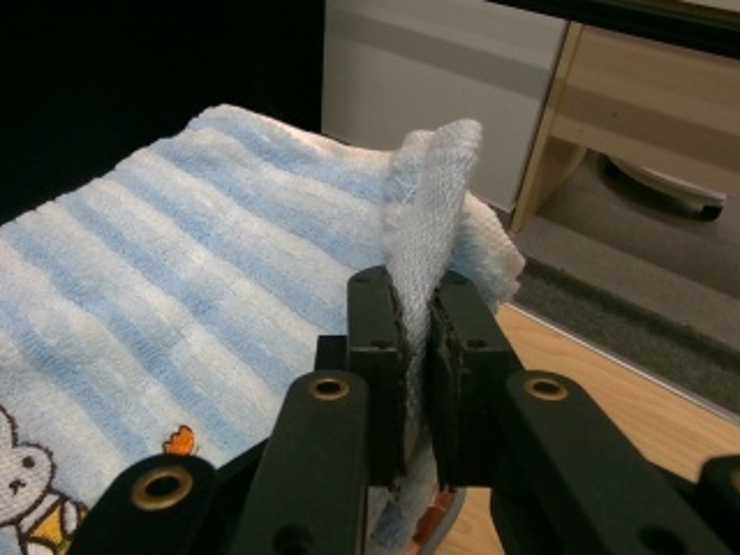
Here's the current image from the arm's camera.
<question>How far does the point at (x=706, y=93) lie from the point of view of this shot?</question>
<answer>1050 millimetres</answer>
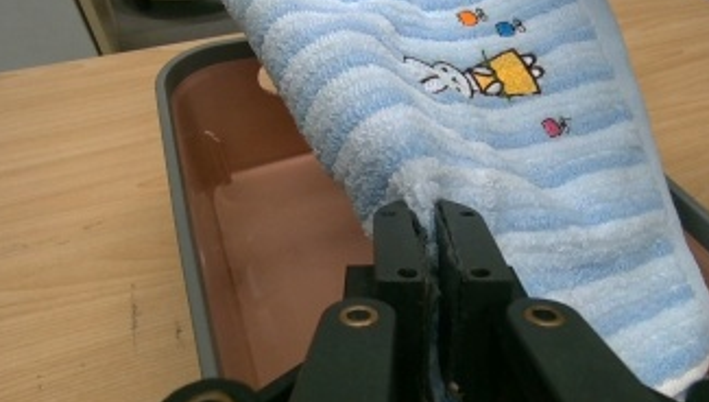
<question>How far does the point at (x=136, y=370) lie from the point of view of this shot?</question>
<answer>229 millimetres</answer>
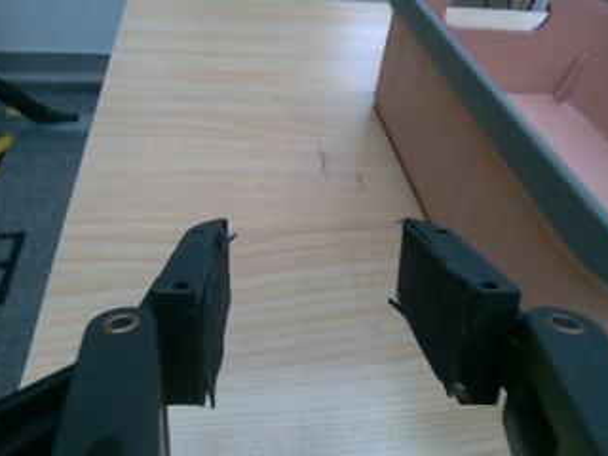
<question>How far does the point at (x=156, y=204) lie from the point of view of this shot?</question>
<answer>226 millimetres</answer>
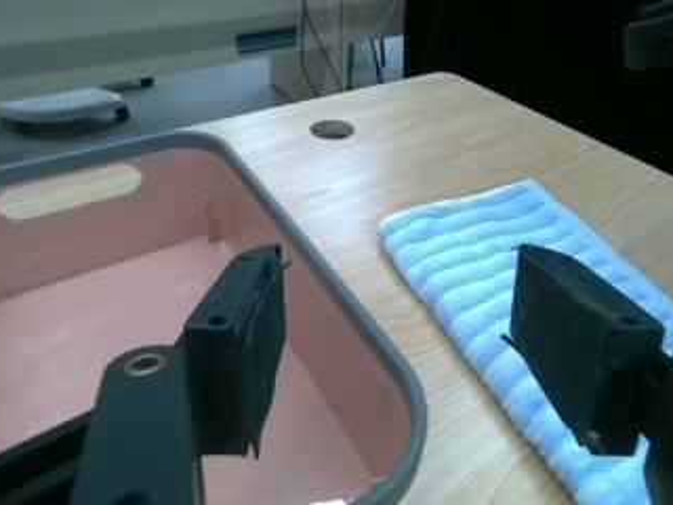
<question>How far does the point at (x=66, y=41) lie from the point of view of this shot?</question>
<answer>1187 millimetres</answer>
